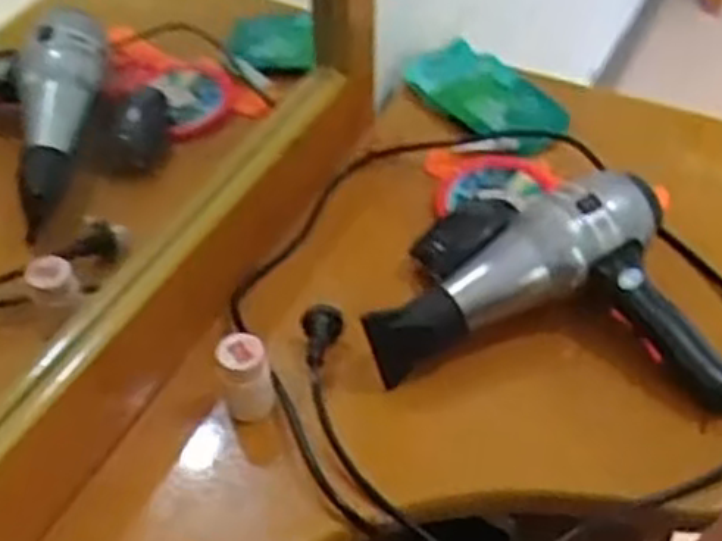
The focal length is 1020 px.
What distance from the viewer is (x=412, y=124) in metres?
0.958

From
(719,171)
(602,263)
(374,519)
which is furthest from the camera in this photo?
(719,171)

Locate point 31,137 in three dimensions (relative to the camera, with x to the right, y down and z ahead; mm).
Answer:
(-288, -117, 895)

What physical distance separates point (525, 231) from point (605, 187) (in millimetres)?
71

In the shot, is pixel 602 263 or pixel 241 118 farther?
pixel 241 118

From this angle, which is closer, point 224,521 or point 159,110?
point 224,521

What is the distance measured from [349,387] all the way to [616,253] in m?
0.227

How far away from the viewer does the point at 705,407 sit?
0.740 meters

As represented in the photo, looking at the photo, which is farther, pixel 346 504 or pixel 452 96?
pixel 452 96

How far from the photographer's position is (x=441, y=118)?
3.183ft

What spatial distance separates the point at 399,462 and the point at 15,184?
43.0 cm

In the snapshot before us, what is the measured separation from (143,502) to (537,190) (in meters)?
0.424

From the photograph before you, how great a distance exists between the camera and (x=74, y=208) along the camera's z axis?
3.068 feet

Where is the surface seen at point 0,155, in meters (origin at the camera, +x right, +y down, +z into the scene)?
(-0.326, -0.104, 0.923)

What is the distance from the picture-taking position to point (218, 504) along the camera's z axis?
72.4 centimetres

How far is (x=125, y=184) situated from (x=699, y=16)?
1724 millimetres

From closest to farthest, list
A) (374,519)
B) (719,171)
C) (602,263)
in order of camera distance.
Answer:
1. (374,519)
2. (602,263)
3. (719,171)

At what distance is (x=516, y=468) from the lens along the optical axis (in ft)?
2.360

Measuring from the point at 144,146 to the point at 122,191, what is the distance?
0.155ft

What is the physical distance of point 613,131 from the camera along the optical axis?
0.928 m

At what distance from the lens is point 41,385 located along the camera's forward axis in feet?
2.119

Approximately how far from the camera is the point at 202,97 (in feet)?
3.310

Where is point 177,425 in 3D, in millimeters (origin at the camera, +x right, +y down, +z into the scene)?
(-135, 114, 752)
